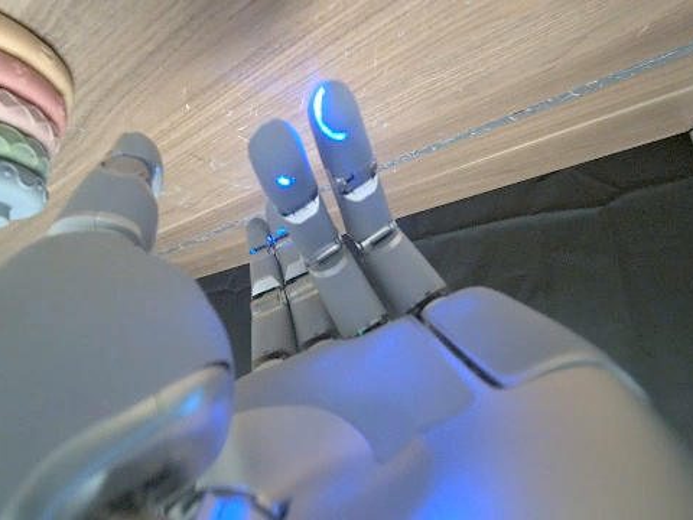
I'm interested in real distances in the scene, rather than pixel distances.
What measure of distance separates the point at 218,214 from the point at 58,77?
0.986 ft

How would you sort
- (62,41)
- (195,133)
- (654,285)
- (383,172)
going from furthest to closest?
(654,285) → (383,172) → (195,133) → (62,41)

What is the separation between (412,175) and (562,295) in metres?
0.313

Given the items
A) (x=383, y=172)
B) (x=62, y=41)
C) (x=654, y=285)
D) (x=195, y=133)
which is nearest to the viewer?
(x=62, y=41)

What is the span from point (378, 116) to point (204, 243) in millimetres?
417

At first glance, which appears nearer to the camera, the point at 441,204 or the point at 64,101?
the point at 64,101

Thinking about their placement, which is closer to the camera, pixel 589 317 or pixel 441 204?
pixel 589 317

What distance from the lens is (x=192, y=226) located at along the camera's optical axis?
0.505 meters

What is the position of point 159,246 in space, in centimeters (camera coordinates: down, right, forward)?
(-2.3, -34.5, 56.1)

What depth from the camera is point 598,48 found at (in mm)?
304

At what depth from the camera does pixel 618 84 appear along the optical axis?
368mm

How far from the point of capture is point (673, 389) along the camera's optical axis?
0.498 meters

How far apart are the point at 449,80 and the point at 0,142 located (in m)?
0.320

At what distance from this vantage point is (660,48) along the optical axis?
325 millimetres

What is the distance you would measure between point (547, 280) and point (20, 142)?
666 millimetres

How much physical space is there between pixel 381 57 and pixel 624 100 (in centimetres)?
32.3

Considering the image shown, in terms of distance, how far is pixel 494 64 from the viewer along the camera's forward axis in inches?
11.46

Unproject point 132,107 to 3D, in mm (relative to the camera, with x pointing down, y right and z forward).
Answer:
(-110, -169, 239)

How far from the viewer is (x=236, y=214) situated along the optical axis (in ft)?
1.617

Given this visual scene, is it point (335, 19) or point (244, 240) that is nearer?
point (335, 19)

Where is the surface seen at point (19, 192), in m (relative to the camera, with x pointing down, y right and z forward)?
(-0.034, -0.182, 0.162)

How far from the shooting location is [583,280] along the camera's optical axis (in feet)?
1.833

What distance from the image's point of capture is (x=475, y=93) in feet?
1.072
